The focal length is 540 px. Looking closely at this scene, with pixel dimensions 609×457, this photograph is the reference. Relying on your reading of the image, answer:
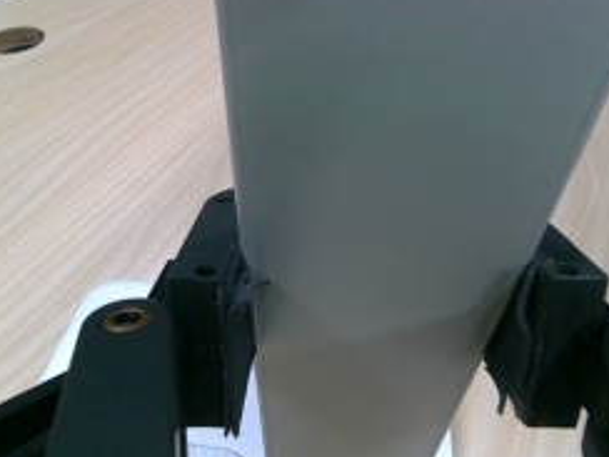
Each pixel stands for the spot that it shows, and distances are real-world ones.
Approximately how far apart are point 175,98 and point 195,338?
35.2cm

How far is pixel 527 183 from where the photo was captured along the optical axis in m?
0.071

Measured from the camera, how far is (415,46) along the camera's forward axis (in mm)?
59

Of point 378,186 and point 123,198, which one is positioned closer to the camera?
point 378,186

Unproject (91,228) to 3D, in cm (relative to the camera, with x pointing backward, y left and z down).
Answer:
(-31.1, 12.1, 0.0)

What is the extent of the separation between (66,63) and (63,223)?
0.608 feet

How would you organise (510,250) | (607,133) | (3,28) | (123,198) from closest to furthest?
(510,250)
(123,198)
(607,133)
(3,28)

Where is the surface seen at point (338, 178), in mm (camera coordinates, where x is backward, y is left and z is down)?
(-72, -5, -7)

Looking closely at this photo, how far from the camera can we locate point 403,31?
5.8 cm

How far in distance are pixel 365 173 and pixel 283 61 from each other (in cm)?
1.9

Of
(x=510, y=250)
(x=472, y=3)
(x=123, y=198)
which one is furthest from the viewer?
(x=123, y=198)

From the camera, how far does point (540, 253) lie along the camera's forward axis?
85mm

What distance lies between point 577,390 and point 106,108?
1.246 feet

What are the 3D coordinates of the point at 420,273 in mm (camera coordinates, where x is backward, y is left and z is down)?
(-83, -18, 7)

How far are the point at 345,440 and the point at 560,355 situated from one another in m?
0.060

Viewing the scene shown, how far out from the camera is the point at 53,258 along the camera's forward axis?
11.65 inches

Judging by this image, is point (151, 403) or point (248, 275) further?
point (248, 275)

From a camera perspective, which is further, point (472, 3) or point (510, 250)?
point (510, 250)

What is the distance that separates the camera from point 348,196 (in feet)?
0.244

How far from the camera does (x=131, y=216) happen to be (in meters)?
0.318

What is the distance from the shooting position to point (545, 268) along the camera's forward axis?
0.079 meters

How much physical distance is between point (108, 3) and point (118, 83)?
14.7 cm

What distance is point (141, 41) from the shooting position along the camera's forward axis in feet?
1.512
